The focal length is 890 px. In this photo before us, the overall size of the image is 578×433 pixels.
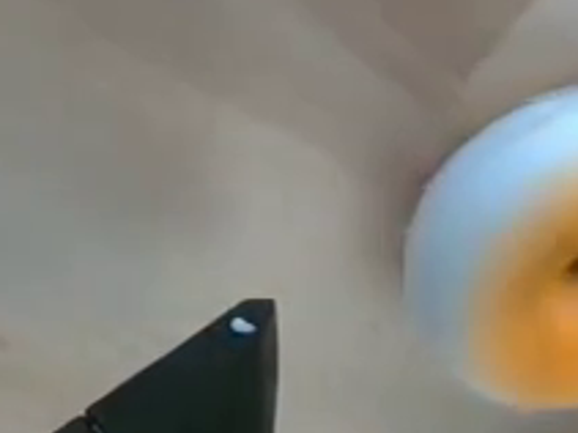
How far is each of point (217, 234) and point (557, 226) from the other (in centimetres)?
4.2

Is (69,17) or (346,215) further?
(346,215)

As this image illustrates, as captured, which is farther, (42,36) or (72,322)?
(72,322)

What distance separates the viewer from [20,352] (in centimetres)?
11.9

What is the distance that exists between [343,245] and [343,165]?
1.2 centimetres

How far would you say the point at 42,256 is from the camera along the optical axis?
0.112m

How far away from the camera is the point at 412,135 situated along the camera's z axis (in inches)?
4.34

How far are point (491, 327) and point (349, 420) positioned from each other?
3.3 cm

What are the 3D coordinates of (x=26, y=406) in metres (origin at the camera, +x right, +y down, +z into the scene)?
(-0.035, 0.026, 0.125)

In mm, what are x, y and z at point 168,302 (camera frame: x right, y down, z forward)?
(-15, 11, 119)

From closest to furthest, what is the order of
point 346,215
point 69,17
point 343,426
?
point 69,17 → point 346,215 → point 343,426

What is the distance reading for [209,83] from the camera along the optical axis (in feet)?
0.334

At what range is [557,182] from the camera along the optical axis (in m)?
0.105

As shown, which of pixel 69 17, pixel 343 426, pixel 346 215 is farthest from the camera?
pixel 343 426

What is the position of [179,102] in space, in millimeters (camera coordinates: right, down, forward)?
(-12, -13, 103)

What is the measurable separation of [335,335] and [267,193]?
2.7cm

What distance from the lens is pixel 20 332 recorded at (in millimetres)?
117

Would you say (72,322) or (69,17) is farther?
(72,322)

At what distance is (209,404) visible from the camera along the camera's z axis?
79mm

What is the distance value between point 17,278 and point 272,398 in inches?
1.42

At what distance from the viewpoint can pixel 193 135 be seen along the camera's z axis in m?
0.106

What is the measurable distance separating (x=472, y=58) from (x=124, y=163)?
0.141 ft

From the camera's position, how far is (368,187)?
11.4 centimetres
